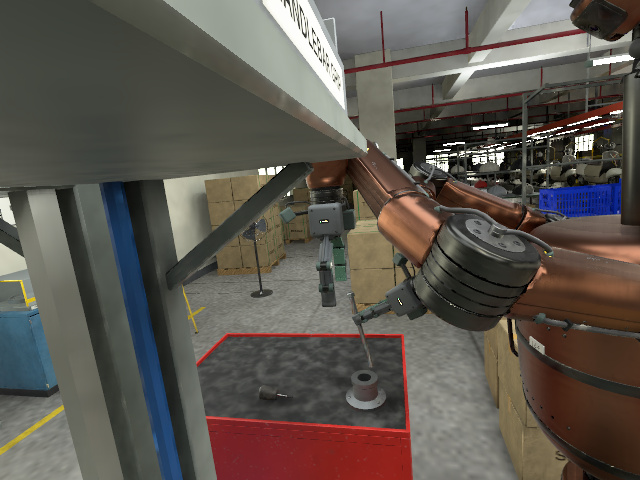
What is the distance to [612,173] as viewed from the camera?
8.849 m

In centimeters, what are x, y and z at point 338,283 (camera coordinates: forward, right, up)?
(492.3, 27.4, -64.3)

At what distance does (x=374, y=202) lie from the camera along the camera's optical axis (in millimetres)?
500

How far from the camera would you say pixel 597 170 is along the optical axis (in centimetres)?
954.8

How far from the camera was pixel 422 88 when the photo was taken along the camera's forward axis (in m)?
11.495

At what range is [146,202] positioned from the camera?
1.225 ft

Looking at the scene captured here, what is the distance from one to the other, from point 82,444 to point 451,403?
7.506 feet

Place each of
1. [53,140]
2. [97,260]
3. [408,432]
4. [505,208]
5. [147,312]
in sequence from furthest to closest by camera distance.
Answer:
[505,208] → [408,432] → [97,260] → [147,312] → [53,140]

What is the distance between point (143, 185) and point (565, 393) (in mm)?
802

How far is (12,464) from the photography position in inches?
80.53

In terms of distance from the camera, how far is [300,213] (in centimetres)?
63.9

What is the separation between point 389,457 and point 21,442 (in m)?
2.759

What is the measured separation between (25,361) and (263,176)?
4.106 metres

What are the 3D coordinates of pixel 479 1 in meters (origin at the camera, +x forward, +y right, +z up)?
(5.909, 2.831, 4.234)

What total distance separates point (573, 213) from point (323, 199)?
510.2 cm

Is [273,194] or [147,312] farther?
[147,312]

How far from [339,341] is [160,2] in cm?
120.4

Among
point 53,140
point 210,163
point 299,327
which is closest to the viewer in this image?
point 53,140

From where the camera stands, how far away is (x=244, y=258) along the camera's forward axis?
593.0cm

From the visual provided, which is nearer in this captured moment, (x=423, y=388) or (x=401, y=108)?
(x=423, y=388)

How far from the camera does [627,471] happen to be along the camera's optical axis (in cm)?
59.0

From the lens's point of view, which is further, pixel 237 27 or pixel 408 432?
pixel 408 432

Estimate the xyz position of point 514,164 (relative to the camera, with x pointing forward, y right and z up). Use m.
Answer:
(6.912, 4.039, 1.568)
